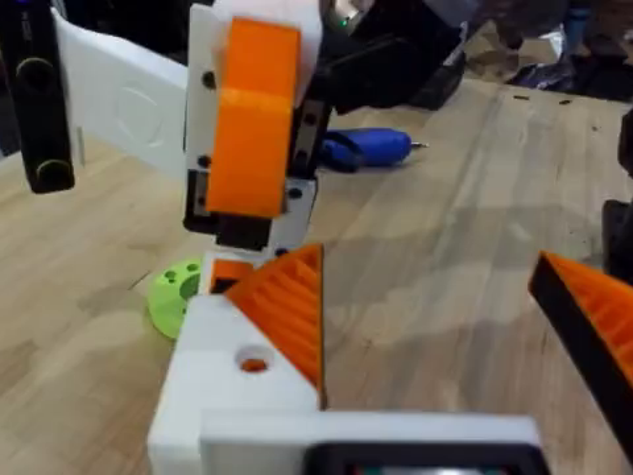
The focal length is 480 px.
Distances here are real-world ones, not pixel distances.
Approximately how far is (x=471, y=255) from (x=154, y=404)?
317 mm

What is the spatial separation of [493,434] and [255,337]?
69 mm

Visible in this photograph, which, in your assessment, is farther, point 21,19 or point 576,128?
point 576,128

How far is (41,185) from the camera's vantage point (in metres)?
0.305

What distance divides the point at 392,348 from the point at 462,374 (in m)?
0.054

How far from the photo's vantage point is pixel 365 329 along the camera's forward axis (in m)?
0.390

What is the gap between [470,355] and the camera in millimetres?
371

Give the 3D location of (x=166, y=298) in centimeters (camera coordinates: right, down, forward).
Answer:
(-11.9, 4.9, 38.2)

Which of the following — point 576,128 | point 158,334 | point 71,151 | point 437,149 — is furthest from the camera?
point 576,128

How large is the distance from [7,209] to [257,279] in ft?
1.546

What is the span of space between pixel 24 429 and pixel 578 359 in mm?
325

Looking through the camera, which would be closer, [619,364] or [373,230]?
[619,364]

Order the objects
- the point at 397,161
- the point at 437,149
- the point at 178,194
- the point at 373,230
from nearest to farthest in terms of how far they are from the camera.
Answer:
the point at 373,230 < the point at 178,194 < the point at 397,161 < the point at 437,149

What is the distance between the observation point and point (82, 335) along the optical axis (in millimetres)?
375

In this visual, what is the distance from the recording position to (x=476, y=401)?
33.8cm

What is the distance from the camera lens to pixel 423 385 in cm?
34.7

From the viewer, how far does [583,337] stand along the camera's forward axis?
164mm

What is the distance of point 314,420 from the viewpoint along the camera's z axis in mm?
103

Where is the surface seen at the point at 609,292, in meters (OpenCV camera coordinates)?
(0.103, 0.019, 0.169)

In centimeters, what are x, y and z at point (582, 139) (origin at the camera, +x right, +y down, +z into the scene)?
(39.1, -14.5, 71.2)

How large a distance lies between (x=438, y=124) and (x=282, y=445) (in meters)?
0.702

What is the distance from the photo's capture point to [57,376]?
1.126 feet

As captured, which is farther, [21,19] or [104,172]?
[104,172]
